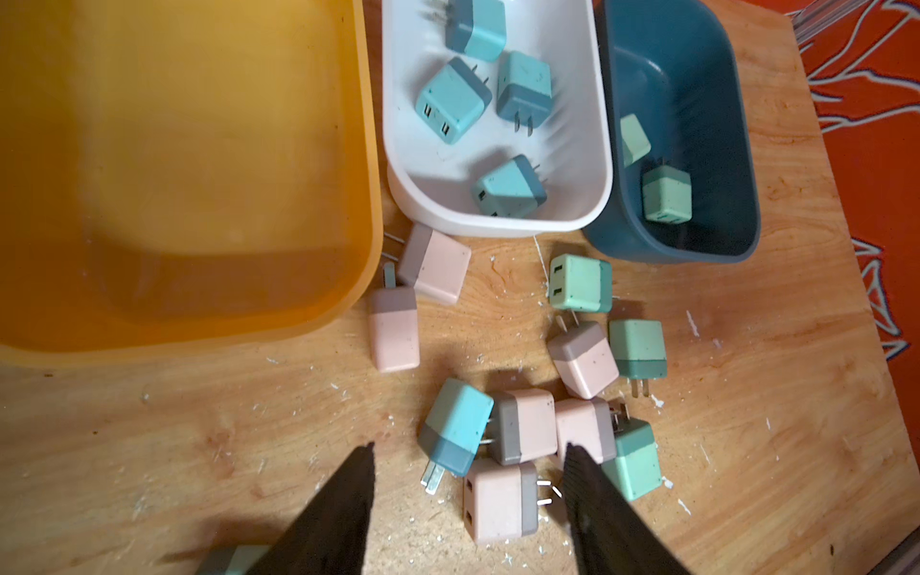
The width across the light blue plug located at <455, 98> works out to 2 in.
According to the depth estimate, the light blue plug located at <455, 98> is 9 in from the camera.
